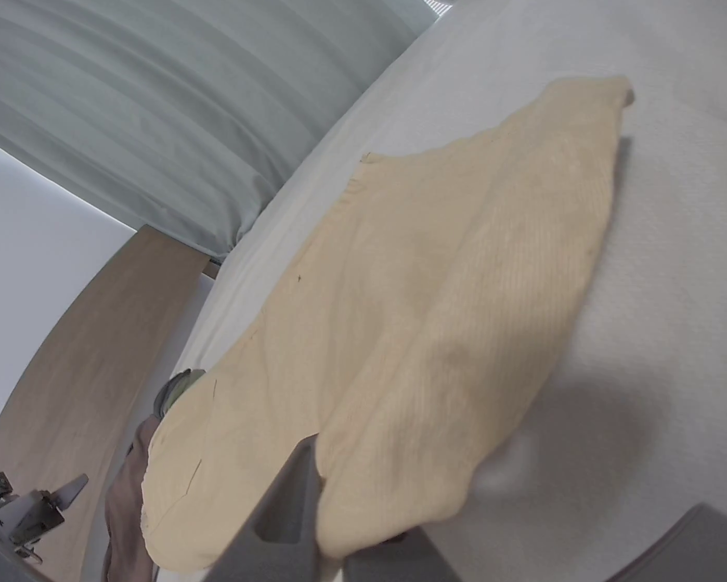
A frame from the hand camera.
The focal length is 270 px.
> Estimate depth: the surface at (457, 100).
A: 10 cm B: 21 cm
B: 21 cm
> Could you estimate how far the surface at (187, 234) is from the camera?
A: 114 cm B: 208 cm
A: 114 cm
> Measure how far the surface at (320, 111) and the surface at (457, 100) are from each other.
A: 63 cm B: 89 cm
B: 89 cm
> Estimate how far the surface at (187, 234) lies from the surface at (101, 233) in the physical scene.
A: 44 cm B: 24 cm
A: 44 cm
